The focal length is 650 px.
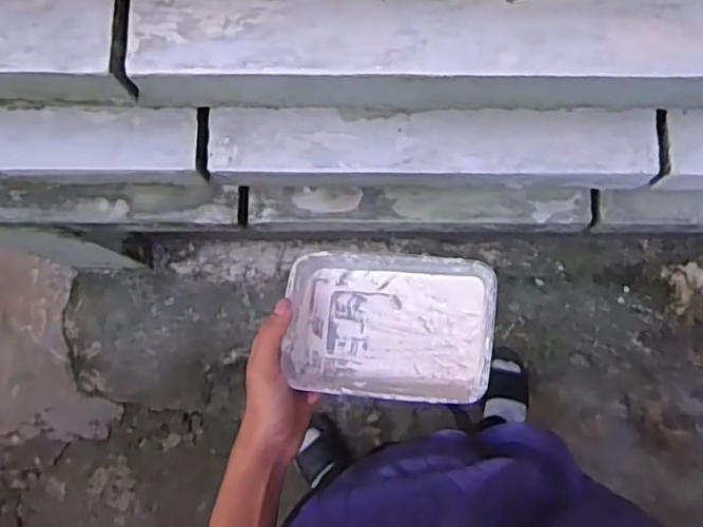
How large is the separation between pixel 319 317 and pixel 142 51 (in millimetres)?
296

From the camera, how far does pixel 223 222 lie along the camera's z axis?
45.91 inches

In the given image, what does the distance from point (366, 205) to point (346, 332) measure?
0.612 metres

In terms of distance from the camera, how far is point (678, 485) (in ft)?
4.869

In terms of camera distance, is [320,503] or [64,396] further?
[64,396]

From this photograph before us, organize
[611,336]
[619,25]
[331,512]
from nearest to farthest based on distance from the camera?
1. [331,512]
2. [619,25]
3. [611,336]

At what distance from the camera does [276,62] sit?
60.7 centimetres

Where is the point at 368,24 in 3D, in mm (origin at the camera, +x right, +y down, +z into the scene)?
(16, -222, 609)

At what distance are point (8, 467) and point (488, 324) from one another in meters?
1.460

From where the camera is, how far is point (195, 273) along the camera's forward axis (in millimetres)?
1631

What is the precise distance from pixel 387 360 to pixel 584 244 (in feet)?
3.849

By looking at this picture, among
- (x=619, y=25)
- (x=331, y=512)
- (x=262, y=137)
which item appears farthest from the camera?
(x=262, y=137)

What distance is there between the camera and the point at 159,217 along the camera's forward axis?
116.2cm

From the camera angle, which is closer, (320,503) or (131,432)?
(320,503)

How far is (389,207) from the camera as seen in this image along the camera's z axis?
1149 mm

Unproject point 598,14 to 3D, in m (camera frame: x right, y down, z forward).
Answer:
(0.230, -0.233, 0.598)

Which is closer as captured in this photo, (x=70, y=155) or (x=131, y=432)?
(x=70, y=155)

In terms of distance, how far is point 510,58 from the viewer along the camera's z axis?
1.955 ft

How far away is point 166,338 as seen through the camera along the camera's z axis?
1.619m

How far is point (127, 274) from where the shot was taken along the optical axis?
1.639m

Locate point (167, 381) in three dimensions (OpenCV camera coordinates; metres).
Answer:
(-0.442, 0.283, 1.606)

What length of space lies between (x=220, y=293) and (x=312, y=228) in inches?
20.97

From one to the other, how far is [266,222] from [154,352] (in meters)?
0.613
